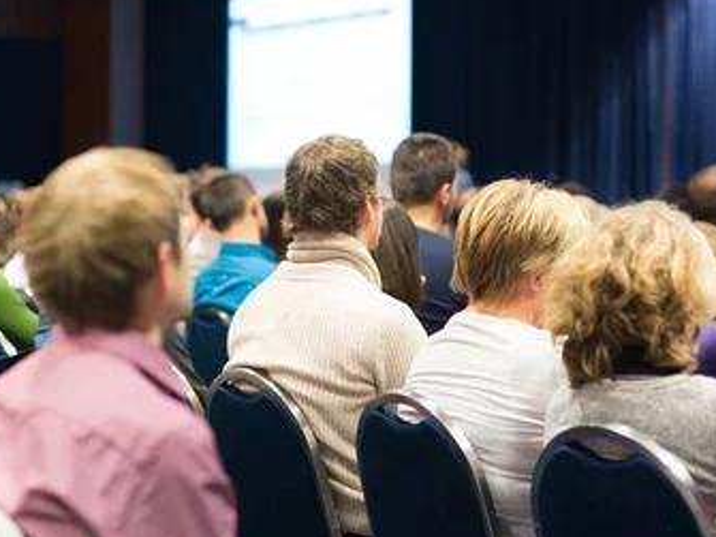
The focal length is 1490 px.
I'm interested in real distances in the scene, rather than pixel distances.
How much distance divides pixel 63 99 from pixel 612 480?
1570cm

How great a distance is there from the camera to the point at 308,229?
11.0 feet

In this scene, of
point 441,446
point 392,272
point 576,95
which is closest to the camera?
point 441,446

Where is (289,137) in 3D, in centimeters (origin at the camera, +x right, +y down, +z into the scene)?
(-64, -121, 1384)

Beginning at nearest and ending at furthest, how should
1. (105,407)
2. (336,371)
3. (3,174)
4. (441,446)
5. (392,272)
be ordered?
(105,407) → (441,446) → (336,371) → (392,272) → (3,174)

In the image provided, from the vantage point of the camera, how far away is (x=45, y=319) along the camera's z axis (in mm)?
4947

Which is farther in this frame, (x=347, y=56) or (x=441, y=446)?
(x=347, y=56)

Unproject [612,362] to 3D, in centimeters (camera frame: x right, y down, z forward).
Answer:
(40, 15, 234)

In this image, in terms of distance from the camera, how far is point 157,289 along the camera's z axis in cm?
163

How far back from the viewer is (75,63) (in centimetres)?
1684

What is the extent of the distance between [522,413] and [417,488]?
23 centimetres

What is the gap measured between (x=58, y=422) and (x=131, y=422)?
0.26 ft

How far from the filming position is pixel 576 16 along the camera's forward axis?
11.7m

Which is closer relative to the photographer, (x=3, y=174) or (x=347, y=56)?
(x=347, y=56)

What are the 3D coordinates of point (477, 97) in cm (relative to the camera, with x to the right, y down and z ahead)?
(100, -143, 1246)

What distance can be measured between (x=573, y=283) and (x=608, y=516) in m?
0.36

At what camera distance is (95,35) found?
1658 centimetres

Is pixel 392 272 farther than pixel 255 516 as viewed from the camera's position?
Yes

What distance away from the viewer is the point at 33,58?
17595mm

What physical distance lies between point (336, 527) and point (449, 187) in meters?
2.15

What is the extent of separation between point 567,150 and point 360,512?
29.8 feet

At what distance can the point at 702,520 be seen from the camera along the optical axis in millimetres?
2127

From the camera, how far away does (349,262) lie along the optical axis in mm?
3285
